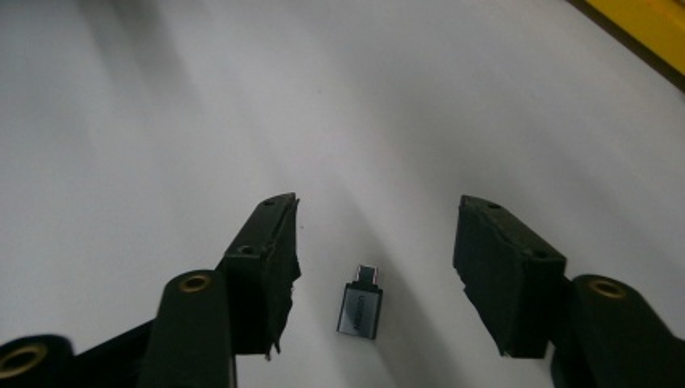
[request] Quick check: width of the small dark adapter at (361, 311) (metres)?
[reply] 0.013
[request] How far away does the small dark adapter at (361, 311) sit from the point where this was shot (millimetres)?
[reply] 130
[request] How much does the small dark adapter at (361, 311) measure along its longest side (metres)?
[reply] 0.026
